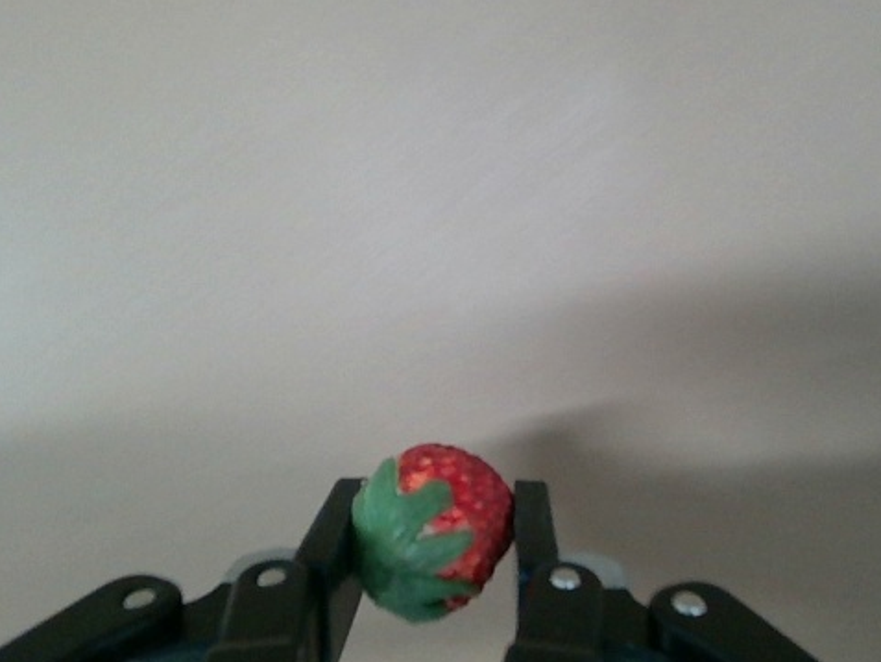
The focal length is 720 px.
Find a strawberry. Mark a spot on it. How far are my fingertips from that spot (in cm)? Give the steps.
Where the fingertips would meet: at (443, 522), depth ≈ 16.4 cm
Strawberry: at (434, 513), depth ≈ 13.3 cm
Forward = object depth − fingertip depth = 13.3 − 16.4 = -3.1 cm
Right of the fingertips ≈ 0.0 cm
Down from the fingertips ≈ -1.3 cm
Total distance = √(forward² + right² + down²) = √((-3.1)² + 0.0² + (-1.3)²) = 3.4 cm
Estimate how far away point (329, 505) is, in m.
0.145
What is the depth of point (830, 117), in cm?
18.8
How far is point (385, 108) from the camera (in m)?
0.218
